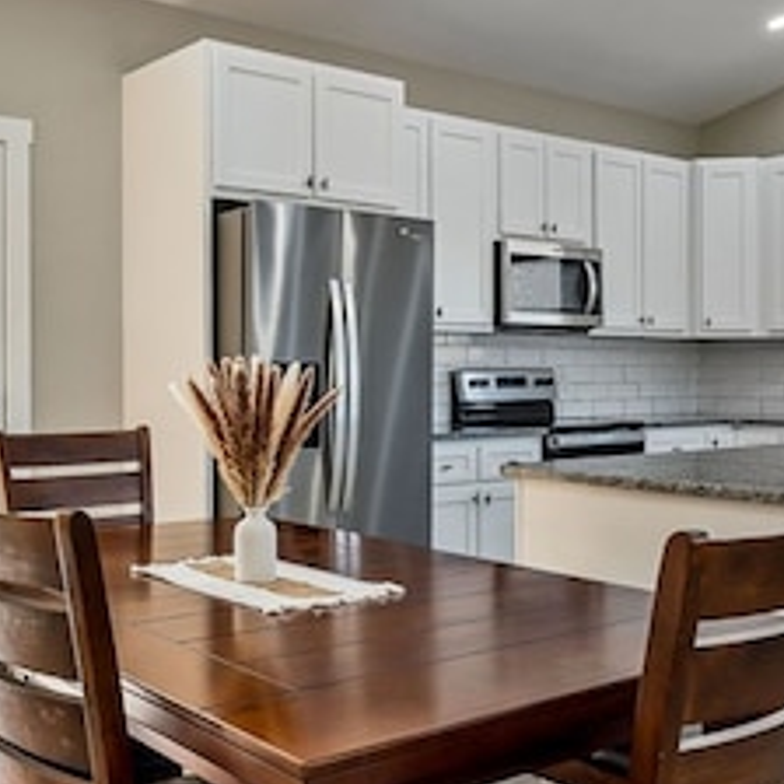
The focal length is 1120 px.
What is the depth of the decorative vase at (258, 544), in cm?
197.7
